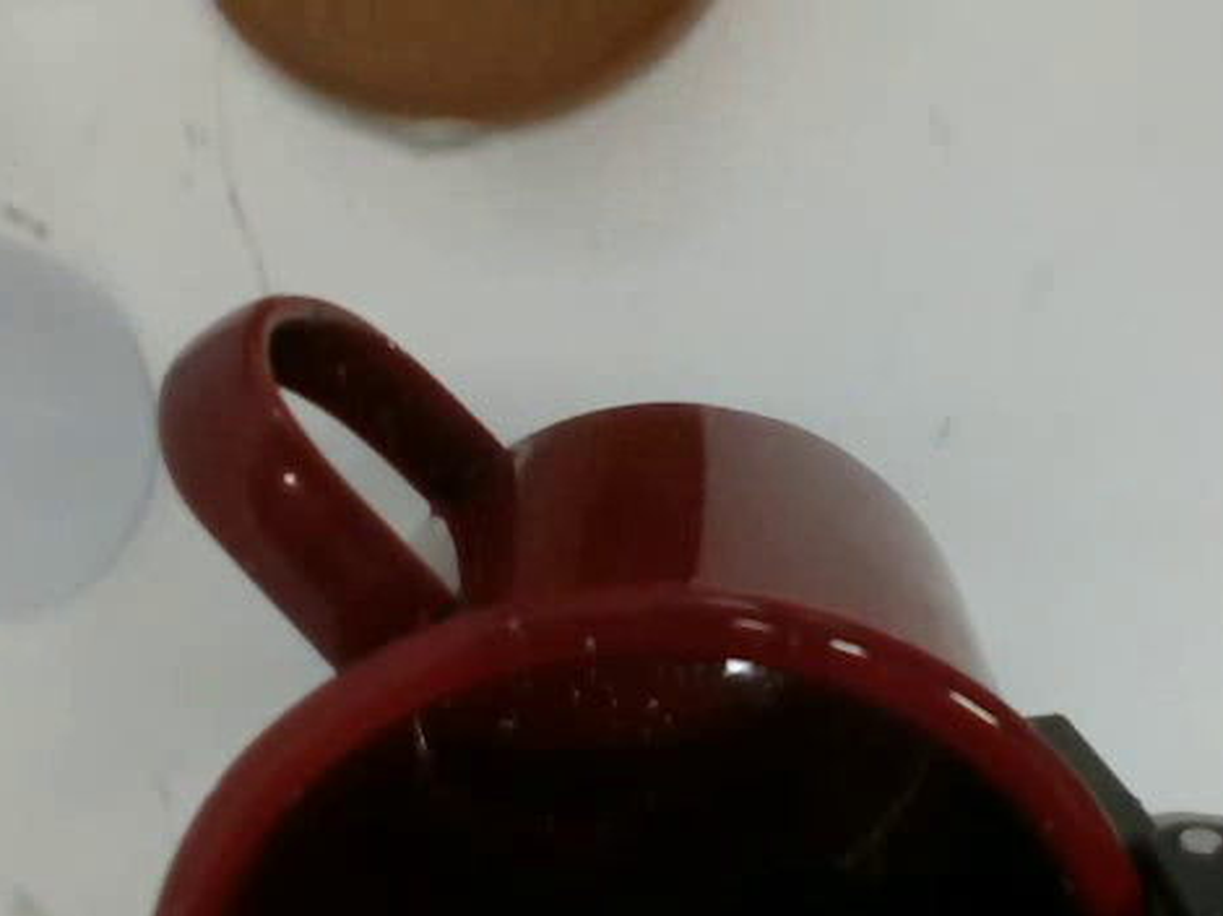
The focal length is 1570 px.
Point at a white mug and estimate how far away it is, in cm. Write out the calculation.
Position in the image: (22, 446)
Opposite edges: (44, 253), (44, 607)
Span in pixels = 607 - 253 = 354 px
Real span ≈ 8.6 cm
Depth = focal length · real span / span in pixels = 1570 · 8.6 / 354 = 38.1 cm
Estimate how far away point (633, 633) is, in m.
0.130
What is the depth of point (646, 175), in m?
0.365
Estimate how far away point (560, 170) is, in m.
0.369
